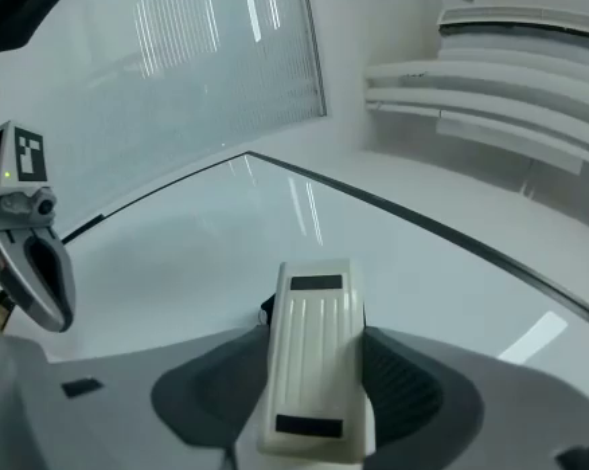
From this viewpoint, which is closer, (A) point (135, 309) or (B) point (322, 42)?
(A) point (135, 309)

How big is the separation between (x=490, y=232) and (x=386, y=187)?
1.753 ft

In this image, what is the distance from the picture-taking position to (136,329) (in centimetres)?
19.0

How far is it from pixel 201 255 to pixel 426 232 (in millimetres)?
299

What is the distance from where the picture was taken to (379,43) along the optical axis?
3.587 feet

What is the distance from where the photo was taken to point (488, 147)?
877mm

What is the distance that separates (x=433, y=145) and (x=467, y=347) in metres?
1.615

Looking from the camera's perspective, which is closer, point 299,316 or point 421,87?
point 299,316

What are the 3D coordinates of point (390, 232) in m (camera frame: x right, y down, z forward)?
(0.117, -0.002, 0.231)

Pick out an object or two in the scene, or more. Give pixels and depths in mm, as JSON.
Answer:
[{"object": "eraser", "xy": [312, 348], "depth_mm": 102}]

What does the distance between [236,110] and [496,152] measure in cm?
156.3

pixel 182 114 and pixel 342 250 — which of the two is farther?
pixel 182 114

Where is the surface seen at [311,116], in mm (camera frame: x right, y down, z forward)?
(97, -764, 1186)

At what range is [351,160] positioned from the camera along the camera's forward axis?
1355mm

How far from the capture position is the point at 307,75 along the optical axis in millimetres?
1045

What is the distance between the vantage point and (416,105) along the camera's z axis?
3.298 feet

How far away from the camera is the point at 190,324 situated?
0.615 ft

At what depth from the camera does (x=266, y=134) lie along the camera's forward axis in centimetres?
112.3
